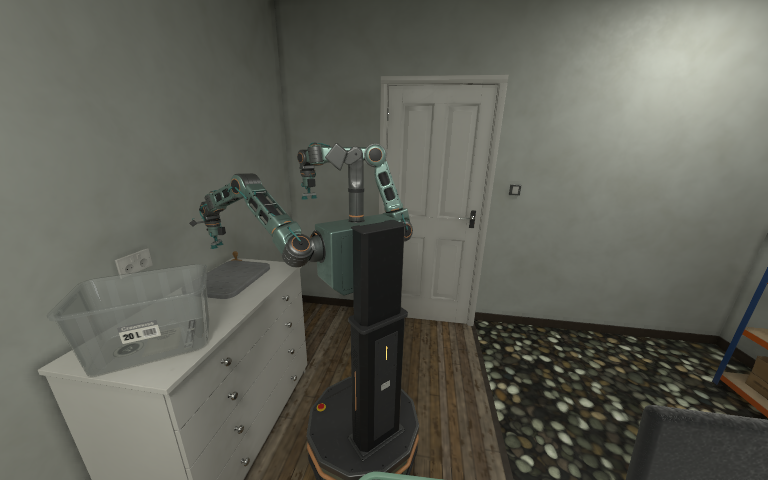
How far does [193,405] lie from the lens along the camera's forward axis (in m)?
1.01

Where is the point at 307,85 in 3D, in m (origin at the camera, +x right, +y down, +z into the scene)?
(-0.620, -1.252, 2.328)

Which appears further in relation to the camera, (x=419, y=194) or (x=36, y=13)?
(x=419, y=194)

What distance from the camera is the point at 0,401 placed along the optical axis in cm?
87.7

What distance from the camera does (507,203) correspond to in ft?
7.81

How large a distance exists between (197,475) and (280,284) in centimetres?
80.9

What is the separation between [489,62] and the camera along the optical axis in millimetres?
2092

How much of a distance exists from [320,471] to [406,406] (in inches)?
19.48

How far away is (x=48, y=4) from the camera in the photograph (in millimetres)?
924

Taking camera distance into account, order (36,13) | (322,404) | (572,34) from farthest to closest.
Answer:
(572,34), (322,404), (36,13)

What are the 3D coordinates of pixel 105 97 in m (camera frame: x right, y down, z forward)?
(-1.068, -0.547, 1.102)

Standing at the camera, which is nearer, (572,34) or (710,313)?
(572,34)

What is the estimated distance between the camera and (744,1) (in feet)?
5.88

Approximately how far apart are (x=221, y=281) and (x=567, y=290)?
2687 millimetres

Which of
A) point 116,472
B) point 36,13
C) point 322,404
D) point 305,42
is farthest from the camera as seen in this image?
point 305,42

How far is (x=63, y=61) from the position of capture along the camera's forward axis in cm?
97.0

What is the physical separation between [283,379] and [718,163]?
3329 mm

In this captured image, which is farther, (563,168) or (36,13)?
(563,168)

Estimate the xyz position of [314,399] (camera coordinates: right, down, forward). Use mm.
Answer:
(-450, 1032, 1859)

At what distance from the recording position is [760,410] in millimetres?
1773

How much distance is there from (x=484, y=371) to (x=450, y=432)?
1.954 feet

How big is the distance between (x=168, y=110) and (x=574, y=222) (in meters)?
2.80

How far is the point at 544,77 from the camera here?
6.792ft
